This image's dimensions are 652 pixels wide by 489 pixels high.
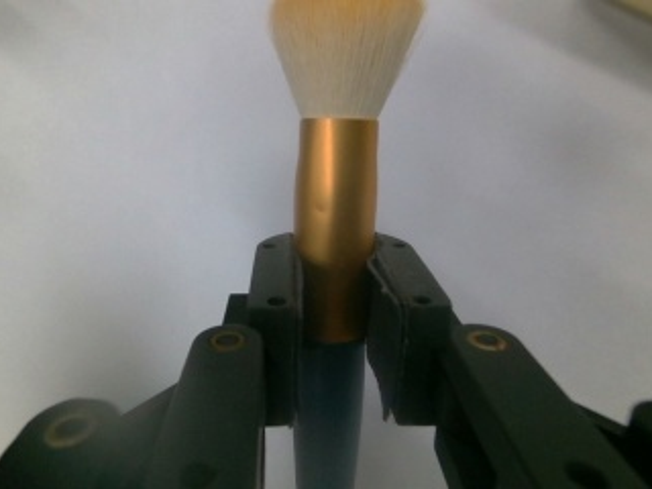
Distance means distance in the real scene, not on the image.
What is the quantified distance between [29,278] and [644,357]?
9.68 inches

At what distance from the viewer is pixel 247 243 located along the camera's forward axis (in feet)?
0.603

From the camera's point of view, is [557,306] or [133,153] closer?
[557,306]

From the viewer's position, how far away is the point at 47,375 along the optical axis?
0.179m

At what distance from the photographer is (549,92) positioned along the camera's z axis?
182mm

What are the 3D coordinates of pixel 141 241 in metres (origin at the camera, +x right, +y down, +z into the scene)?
(-0.083, -0.001, 0.192)

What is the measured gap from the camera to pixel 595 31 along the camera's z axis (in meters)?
0.187

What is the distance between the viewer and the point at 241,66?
0.211 metres

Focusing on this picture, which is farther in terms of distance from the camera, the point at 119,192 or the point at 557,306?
the point at 119,192

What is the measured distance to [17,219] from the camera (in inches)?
8.11

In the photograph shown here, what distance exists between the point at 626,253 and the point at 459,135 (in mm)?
72

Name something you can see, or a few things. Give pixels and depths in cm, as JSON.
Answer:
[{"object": "white table", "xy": [66, 153], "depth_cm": 21.3}]

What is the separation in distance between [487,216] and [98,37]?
0.221 metres

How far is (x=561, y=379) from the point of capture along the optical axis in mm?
153

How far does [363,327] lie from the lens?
86 millimetres

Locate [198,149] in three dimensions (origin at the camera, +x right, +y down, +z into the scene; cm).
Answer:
(-5.9, -4.4, 20.1)

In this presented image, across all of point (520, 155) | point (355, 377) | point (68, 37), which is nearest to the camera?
point (355, 377)

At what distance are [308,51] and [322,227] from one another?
0.029 metres
